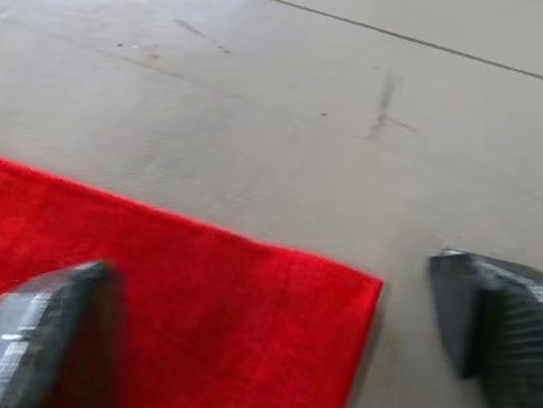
The depth at the point at (480, 340) is 88 millimeters.
Comparing the point at (288, 406) with the point at (342, 127), the nearer to the camera is the point at (288, 406).
Between the point at (15, 89) and the point at (62, 161), the distance is 30 millimeters.
The range from the camera to the point at (62, 161) is 121 millimeters.
From the point at (342, 127) to the point at (40, 110) it is 77 millimeters.
The segment joining the point at (480, 340) and the point at (307, 165) has a length of 52 millimeters.
The point at (307, 165) is at a depth of 120 millimeters.
